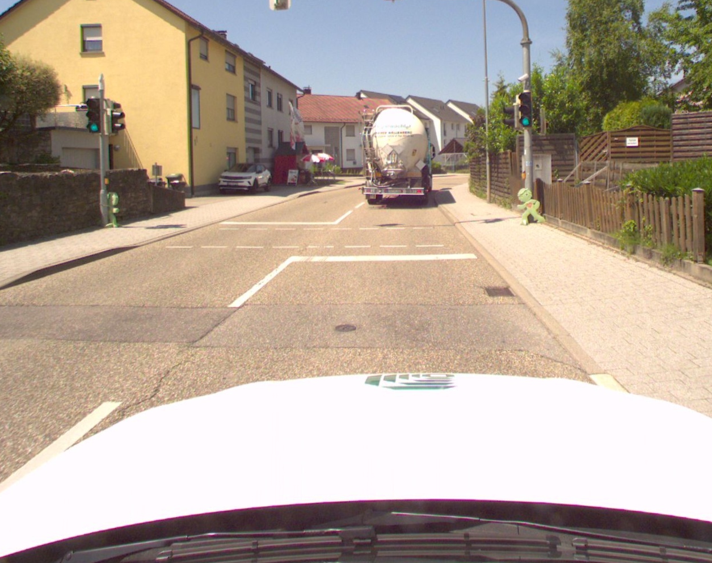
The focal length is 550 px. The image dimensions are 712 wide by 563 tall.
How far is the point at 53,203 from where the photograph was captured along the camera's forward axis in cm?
1227

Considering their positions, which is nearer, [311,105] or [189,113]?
[189,113]

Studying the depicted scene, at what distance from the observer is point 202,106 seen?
25767 millimetres

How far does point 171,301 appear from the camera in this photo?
6.90 meters

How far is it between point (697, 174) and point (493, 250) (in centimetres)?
368

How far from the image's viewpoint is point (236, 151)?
103 feet

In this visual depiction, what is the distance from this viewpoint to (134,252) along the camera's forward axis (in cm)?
1063

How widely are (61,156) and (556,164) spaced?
56.4 ft

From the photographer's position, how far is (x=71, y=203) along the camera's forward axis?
13.0 metres

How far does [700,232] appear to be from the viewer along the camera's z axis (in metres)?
6.26

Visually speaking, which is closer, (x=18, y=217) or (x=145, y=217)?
(x=18, y=217)

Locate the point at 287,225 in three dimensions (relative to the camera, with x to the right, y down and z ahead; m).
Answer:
(-1.79, -1.54, 15.10)

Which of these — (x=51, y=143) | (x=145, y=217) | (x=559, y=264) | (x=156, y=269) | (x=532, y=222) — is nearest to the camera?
(x=559, y=264)

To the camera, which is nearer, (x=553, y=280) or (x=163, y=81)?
(x=553, y=280)

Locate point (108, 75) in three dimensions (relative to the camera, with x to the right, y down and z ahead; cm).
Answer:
(-1098, -905, 2422)

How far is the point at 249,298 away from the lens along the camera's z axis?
6.87 meters

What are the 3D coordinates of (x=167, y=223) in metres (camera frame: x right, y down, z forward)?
(-4.99, -1.60, 15.23)

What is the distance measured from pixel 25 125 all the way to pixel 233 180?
9387 millimetres

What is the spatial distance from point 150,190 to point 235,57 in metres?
16.6

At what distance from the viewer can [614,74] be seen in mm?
21382

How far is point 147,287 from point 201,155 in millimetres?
19770

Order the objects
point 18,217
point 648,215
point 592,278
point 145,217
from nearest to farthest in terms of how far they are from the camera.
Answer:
point 592,278 → point 648,215 → point 18,217 → point 145,217

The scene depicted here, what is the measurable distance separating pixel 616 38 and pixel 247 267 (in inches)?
729
